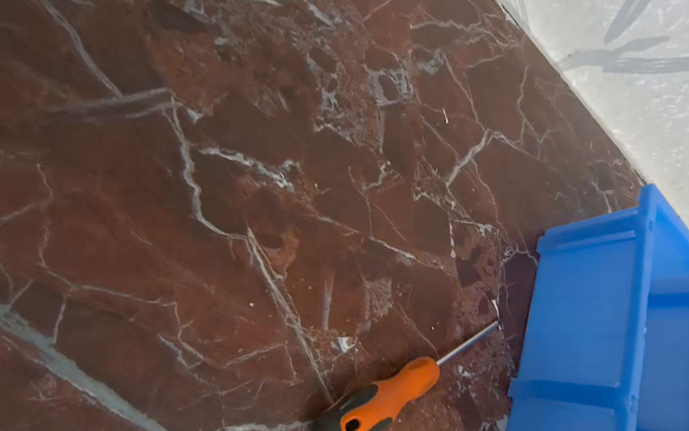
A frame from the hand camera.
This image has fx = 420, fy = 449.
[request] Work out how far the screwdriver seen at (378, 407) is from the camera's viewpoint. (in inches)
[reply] 9.9 inches.
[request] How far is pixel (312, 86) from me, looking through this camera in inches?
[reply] 12.2 inches.
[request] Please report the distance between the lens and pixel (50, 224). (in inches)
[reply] 8.9 inches.
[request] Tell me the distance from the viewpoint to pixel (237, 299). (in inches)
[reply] 10.1 inches.
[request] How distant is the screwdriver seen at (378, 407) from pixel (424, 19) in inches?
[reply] 11.8 inches.
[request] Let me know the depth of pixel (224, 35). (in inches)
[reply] 11.3 inches.
